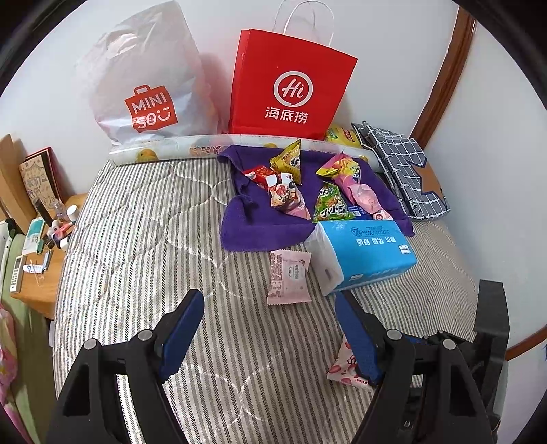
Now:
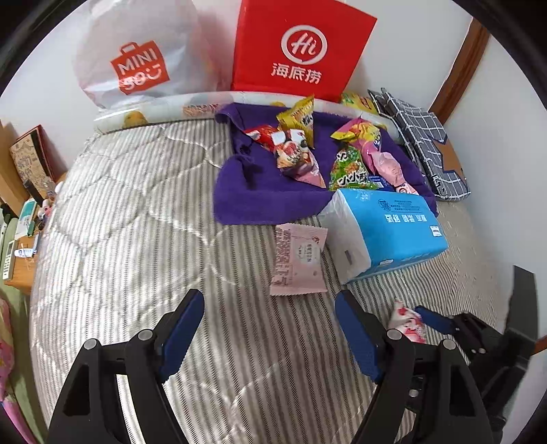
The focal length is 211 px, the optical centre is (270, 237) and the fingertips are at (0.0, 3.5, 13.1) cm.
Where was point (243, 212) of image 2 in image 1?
[244, 241]
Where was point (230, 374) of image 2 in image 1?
[237, 366]
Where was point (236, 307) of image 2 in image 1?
[241, 314]
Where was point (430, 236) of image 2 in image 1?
[399, 254]
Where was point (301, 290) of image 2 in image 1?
[291, 300]
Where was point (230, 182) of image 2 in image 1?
[233, 217]
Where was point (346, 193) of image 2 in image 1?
[325, 225]
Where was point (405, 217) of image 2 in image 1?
[375, 240]
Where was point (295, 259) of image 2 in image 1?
[286, 277]
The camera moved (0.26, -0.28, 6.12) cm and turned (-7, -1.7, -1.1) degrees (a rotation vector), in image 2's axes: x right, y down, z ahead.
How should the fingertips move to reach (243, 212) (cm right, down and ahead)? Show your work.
Same point in image 1: (244, 241)
Lens distortion: small
Corrected for the turn = (244, 241) rotated by (7, 1.7, 1.1) degrees = (250, 215)
Disparity in x = 250 - 243 = 7 px, too small to triangulate
Estimated depth ≈ 21.1 cm
Right of the camera = (x - centre x) × depth / focal length = (243 - 270) × 21.1 / 211 = -2.7 cm
Down from the camera = (y - centre y) × depth / focal length = (212 - 237) × 21.1 / 211 = -2.5 cm
From the fingertips = (right, down, depth) - fingertips = (-2.7, -2.5, 21.1) - (0.0, 3.5, 13.1) = (-2.7, -6.0, 8.0) cm
Between the fingers? no
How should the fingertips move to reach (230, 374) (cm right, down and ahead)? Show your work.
Same point in image 1: (237, 366)
Lens distortion: noticeable, but triangulation still works here
Corrected for the turn = (237, 366) rotated by (7, 1.7, 1.1) degrees = (243, 332)
Disparity in y = 332 - 374 = -42 px
Pixels from centre = 332 - 237 = 95 px
Depth = (focal length × move down - pixels from centre × move ahead) / disparity = (211 × (-0.28) - 95 × 6.12) / (-42) = (-59.08 - 581.4) / (-42) = -640.48 / (-42) = 15.2 cm
Right of the camera ≈ -3.5 cm
Down from the camera ≈ 11.9 cm
From the fingertips = (right, down, depth) - fingertips = (-3.5, 11.9, 15.2) - (0.0, 3.5, 13.1) = (-3.5, 8.4, 2.1) cm
Between the fingers? no
